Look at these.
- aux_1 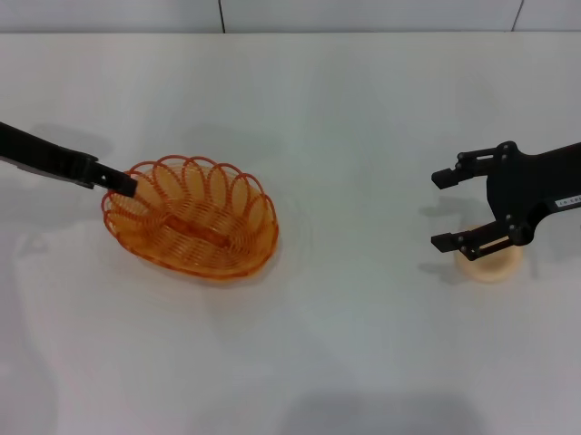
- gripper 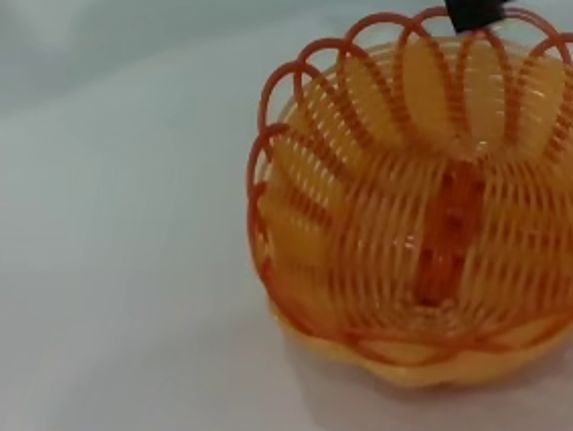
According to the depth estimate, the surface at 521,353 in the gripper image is 0.34m from the camera.
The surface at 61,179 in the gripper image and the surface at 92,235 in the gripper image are 0.04m apart.
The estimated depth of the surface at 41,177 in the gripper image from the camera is 0.47m.
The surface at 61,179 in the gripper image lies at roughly 0.47m from the camera.
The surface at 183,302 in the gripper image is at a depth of 0.41m.
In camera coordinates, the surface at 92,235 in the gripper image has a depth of 0.44m.
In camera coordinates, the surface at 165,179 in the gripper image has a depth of 0.47m.
